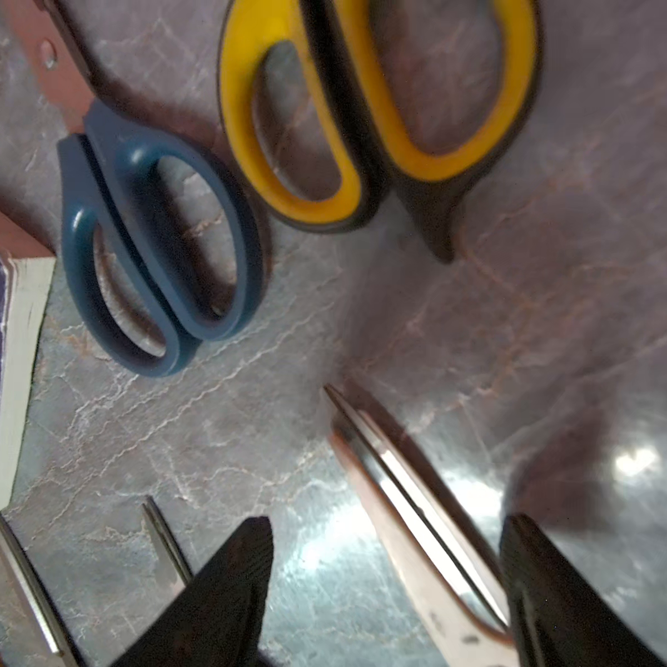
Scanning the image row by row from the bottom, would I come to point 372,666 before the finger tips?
yes
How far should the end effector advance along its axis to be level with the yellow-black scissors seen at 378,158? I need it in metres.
0.025 metres
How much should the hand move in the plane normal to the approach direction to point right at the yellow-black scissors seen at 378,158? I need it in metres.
0.001 metres left and 0.082 metres up
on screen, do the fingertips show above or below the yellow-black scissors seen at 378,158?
below
